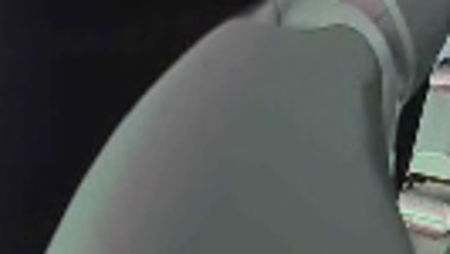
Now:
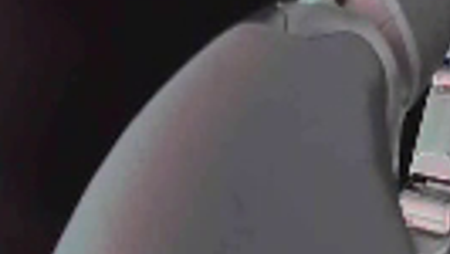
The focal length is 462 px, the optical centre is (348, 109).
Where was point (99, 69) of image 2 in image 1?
[62, 134]
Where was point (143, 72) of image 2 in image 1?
[105, 130]
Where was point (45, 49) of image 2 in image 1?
[8, 123]
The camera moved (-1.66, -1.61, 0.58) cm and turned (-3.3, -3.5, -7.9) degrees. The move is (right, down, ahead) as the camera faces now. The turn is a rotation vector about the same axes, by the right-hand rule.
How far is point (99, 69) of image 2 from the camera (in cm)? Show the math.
Same point in image 1: (62, 134)
Lens distortion: too large to triangulate
Depth by eye ≈ 73.4 cm
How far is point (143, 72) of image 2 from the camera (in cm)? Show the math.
Same point in image 1: (105, 130)
Lens distortion: too large to triangulate
Depth by eye ≈ 69.1 cm
